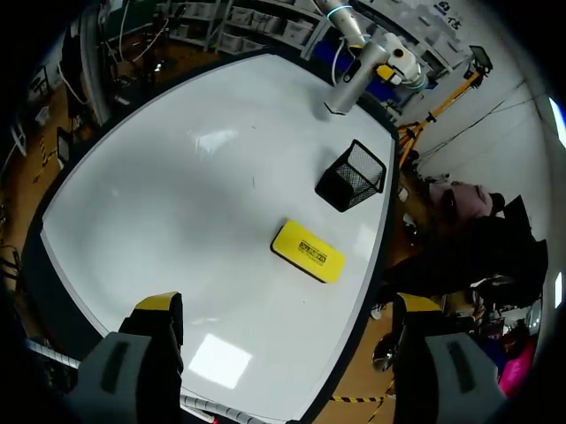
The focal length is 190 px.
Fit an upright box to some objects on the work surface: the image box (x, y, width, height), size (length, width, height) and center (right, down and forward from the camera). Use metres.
- yellow whiteboard eraser: [271, 220, 74, 63]; [0.112, 0.052, 0.025]; [0.038, 0.064, 0.269] m

